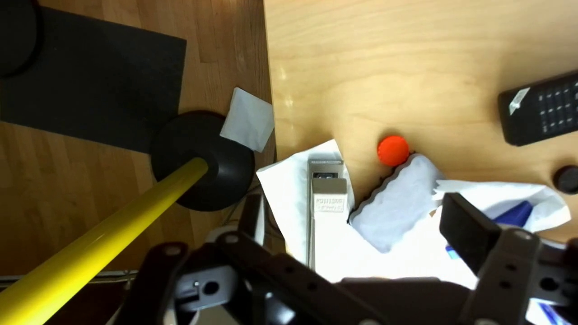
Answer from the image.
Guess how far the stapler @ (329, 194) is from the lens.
Approx. 30 cm.
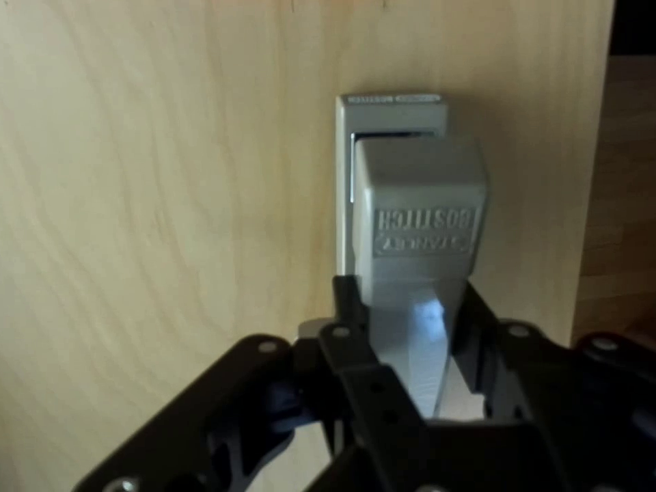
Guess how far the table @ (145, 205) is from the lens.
Approx. 18 cm.
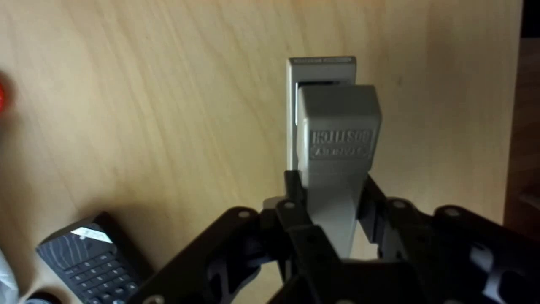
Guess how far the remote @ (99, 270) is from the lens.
Approx. 22 cm.
